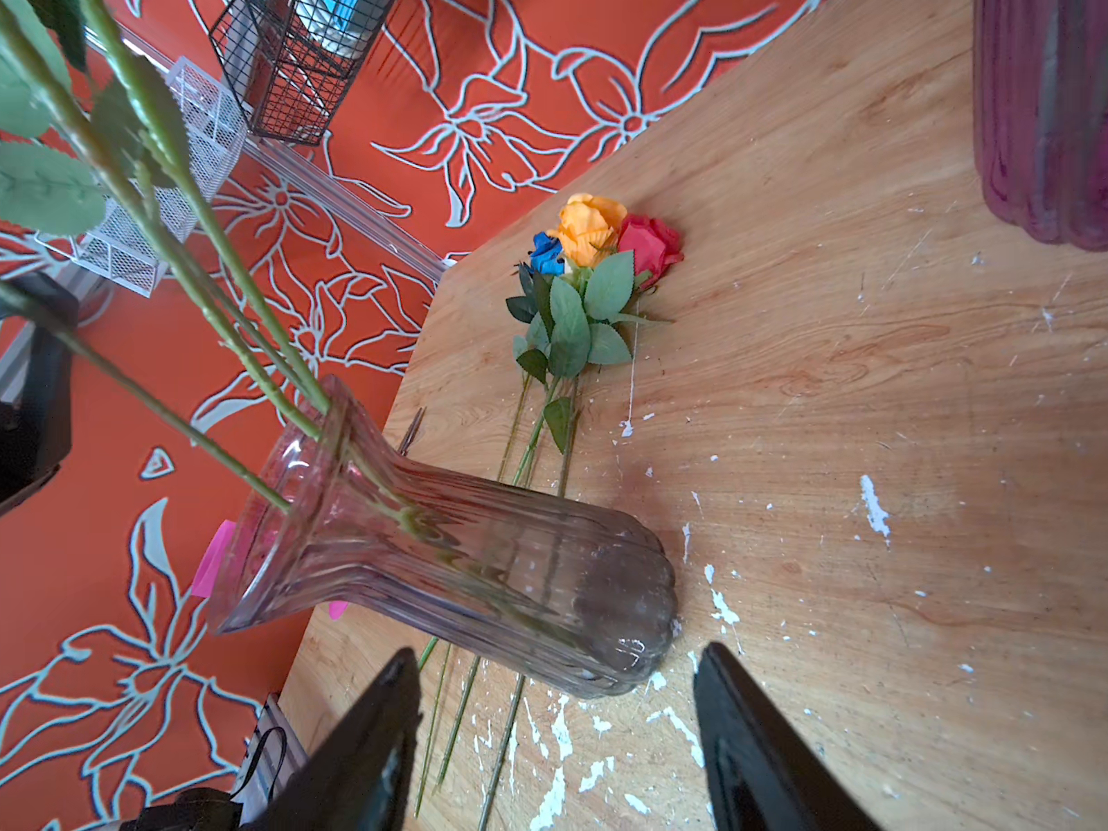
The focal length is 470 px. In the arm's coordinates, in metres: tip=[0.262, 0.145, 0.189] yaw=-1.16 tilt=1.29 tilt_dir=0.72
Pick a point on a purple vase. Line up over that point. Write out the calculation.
Purple vase: pixel (1107, 122)
Going straight down, the gripper lands at: (869, 733)
Gap right in the image ≈ 0.161 m
Gap up in the image ≈ 0.151 m
Image right, in the arm's axes = (cos(yaw), sin(yaw)) = (cos(-1.16), sin(-1.16)) = (0.399, -0.917)
Image up, in the arm's axes = (-sin(yaw), cos(yaw)) = (0.917, 0.399)
Move = gap right × image right + gap up × image up = 0.161 × (0.399, -0.917) + 0.151 × (0.917, 0.399) = (0.203, -0.087) m
New position = tip + move = (0.262, 0.145) + (0.203, -0.087) = (0.465, 0.058) m
Length of the move = √(0.203² + (-0.087)²) = 0.221 m
Already lined up (within 0.02 m)? 0.221 ≥ 0.02, so no
